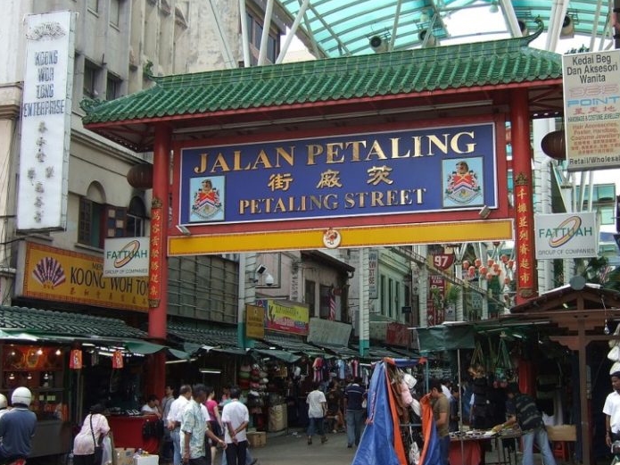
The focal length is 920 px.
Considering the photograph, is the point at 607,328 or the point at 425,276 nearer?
the point at 607,328

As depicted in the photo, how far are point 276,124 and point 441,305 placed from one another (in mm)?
33595

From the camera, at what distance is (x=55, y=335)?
1792 centimetres

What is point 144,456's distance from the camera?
17498 mm

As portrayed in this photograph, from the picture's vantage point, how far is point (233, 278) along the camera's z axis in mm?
32136

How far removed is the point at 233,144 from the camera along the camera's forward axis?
20.9 m

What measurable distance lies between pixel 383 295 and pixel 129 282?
25252mm

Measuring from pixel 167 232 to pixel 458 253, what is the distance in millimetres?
35097

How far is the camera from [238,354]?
2640 centimetres

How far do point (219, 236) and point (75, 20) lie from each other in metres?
6.06

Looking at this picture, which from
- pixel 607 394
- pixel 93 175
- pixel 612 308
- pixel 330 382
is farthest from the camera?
pixel 330 382

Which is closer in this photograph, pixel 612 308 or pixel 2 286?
pixel 612 308

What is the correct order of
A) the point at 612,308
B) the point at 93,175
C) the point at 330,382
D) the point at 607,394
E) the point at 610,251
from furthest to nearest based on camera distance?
the point at 610,251 > the point at 330,382 > the point at 93,175 > the point at 607,394 > the point at 612,308

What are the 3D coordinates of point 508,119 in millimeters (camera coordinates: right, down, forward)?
(4204, -2395, 19252)

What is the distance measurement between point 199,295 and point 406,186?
457 inches

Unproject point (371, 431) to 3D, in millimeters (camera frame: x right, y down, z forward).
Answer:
(981, 3171, 14600)

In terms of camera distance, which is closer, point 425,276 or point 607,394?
point 607,394

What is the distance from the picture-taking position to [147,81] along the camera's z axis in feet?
93.9

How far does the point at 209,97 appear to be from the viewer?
2058 centimetres

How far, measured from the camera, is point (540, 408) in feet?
64.5

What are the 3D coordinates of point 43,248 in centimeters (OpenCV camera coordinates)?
(-627, 38, 2189)

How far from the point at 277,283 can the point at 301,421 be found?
574 cm

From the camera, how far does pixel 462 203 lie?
18933 mm
